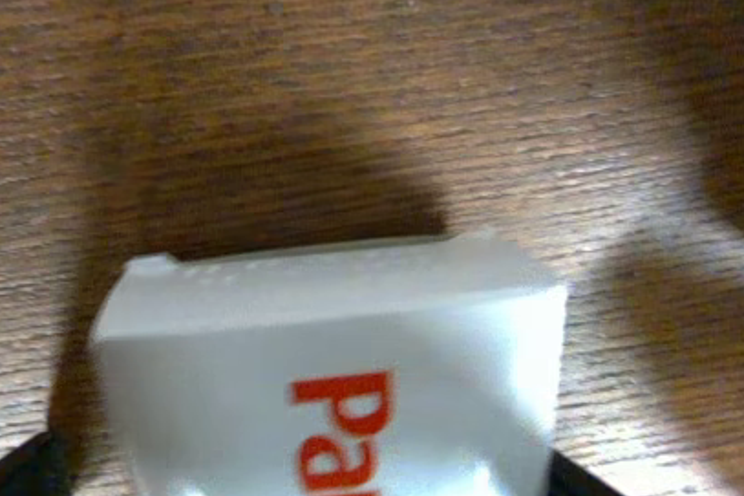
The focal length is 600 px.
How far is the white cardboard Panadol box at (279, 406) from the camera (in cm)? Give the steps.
Real span ≈ 5.3 cm
Endpoints: (108, 406), (554, 406)
Span in the image = 554 − 108 = 446 px
Distance = focal length × real span / span in the image = 600 × 5.3 / 446 = 7.1 cm
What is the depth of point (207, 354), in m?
0.065
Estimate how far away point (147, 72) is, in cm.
7.8
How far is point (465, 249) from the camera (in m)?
0.080
